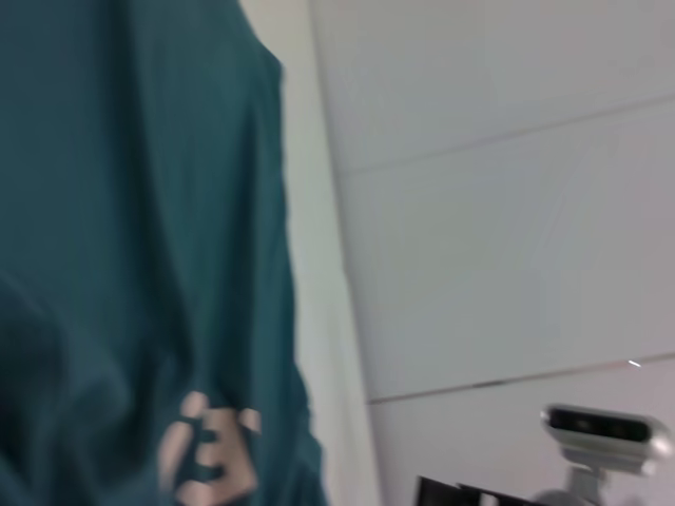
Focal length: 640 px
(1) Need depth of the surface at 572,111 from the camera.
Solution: 102.0 centimeters
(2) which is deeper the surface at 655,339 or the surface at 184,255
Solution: the surface at 655,339
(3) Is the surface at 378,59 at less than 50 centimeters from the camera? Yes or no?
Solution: no
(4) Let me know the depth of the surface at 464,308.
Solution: 96.5 centimeters
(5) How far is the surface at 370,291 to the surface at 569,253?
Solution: 29.9 centimeters
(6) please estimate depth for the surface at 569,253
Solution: 94.9 centimeters
